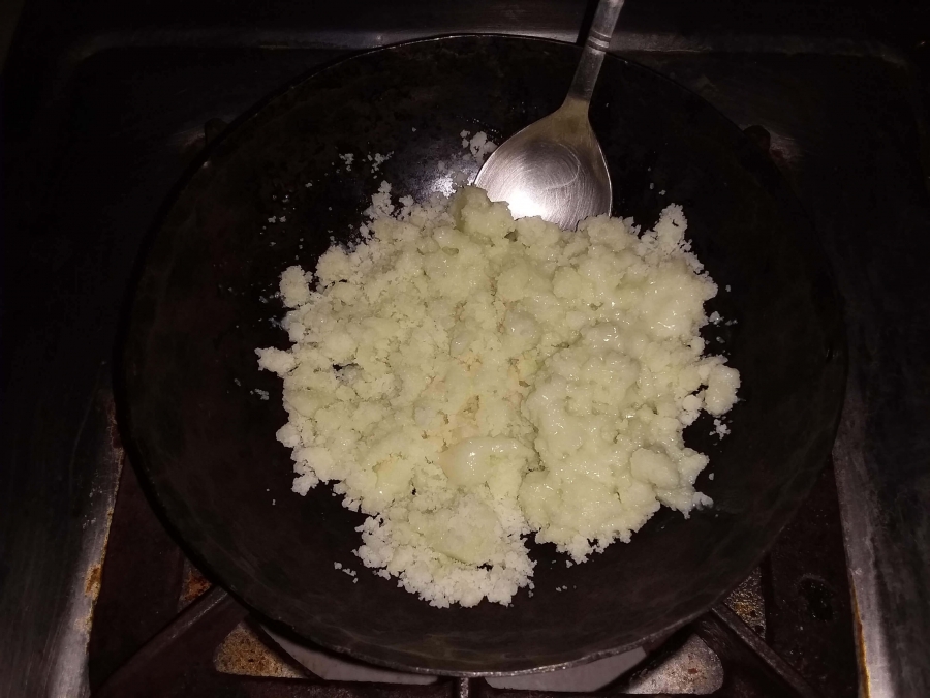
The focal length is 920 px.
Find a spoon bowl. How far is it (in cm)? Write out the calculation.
Location: (551, 170)
Opposite edges: (477, 185), (602, 156)
Span in pixels = sqrt((602 - 477)**2 + (185 - 156)**2) = 128 px
True span ~ 5.2 cm
Depth = focal length * true span / span in pixels = 920 * 5.2 / 128 = 37.4 cm
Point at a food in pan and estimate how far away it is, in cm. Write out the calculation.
Location: (497, 388)
Opposite edges: (286, 408), (724, 359)
Span in pixels = sqrt((724 - 286)**2 + (408 - 359)**2) = 441 px
True span ~ 16.5 cm
Depth = focal length * true span / span in pixels = 920 * 16.5 / 441 = 34.4 cm
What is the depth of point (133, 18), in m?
0.43
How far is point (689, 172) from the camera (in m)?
0.36
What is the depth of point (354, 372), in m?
0.35
